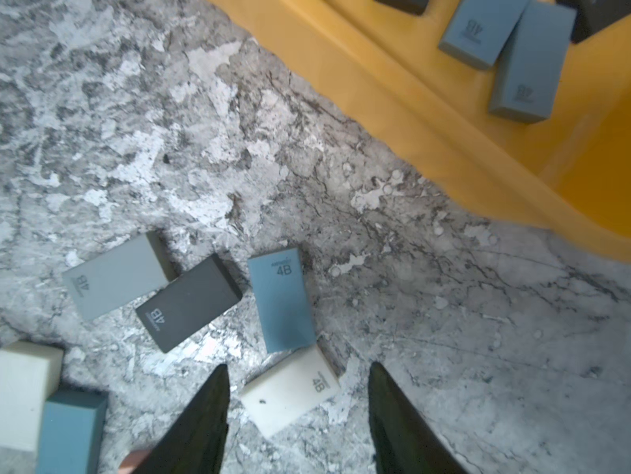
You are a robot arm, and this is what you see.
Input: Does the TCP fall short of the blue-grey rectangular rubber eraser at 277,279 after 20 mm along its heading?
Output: Yes.
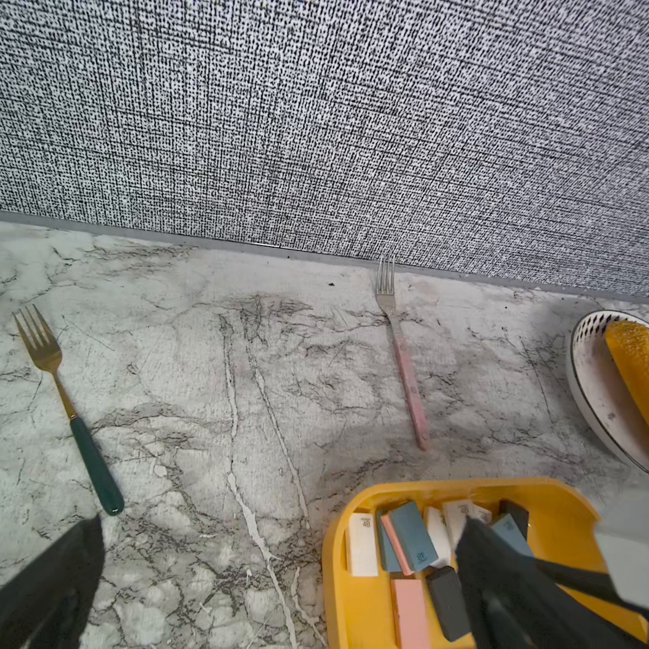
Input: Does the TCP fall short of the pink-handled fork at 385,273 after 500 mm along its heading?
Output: No.
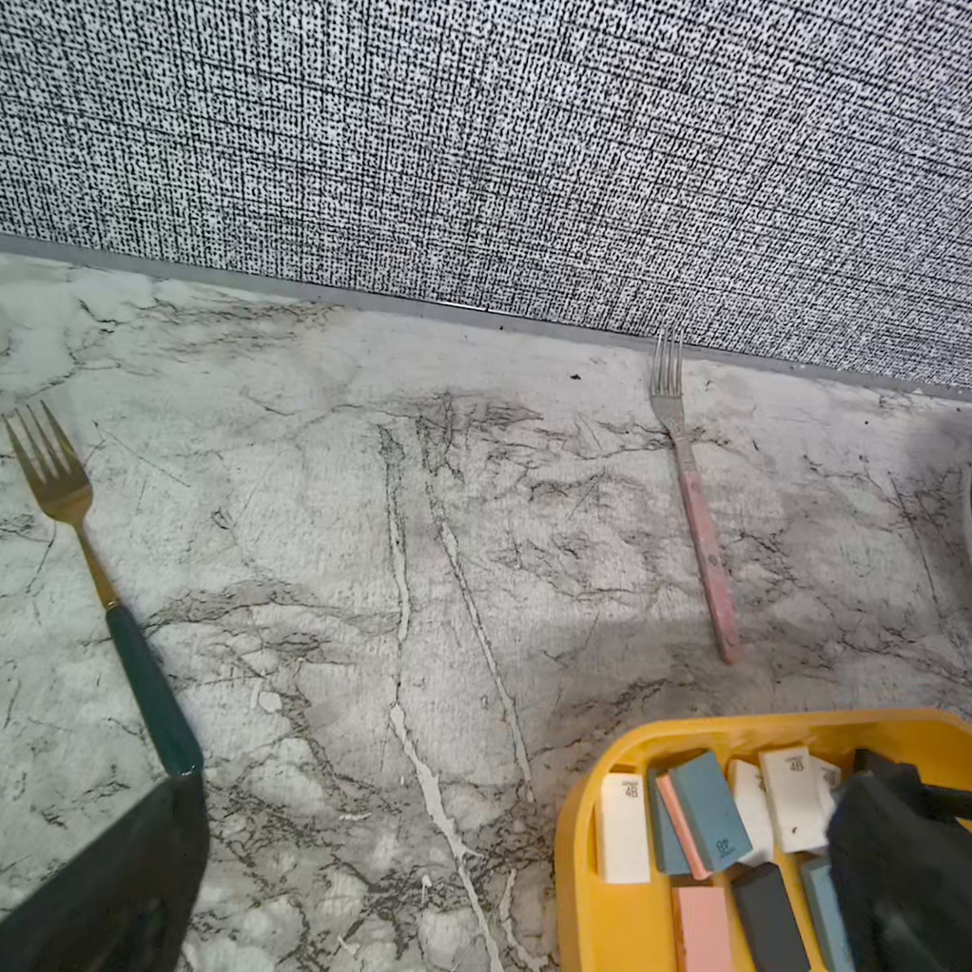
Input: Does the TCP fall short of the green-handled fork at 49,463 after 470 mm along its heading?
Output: No.
